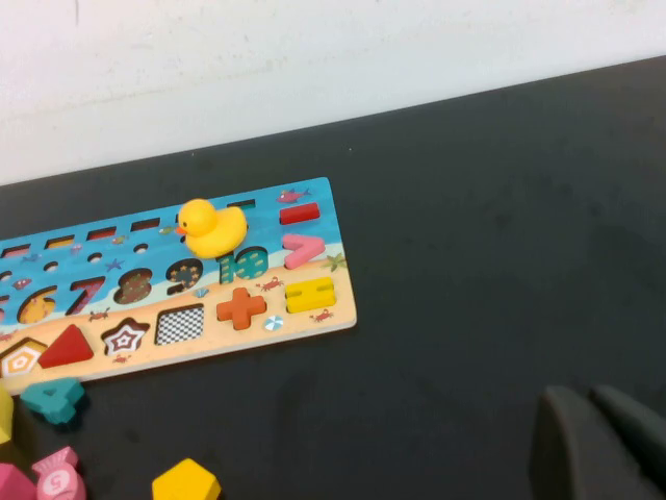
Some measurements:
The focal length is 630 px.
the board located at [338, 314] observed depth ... 374 mm.
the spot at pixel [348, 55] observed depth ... 522 mm.
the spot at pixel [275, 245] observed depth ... 427 mm.
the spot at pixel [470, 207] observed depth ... 423 mm.
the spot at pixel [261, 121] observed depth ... 553 mm.
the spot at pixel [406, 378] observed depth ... 327 mm.
